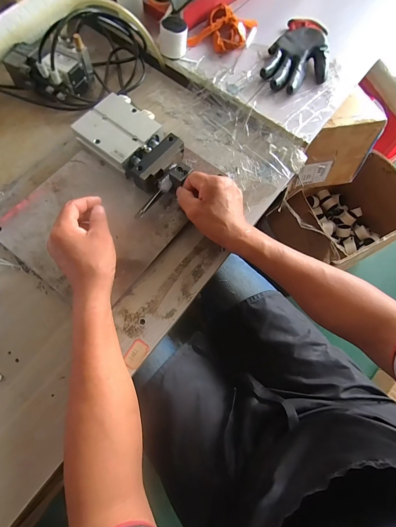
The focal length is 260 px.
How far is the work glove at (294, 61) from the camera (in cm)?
51.3
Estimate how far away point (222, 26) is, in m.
0.514
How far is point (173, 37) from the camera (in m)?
0.471
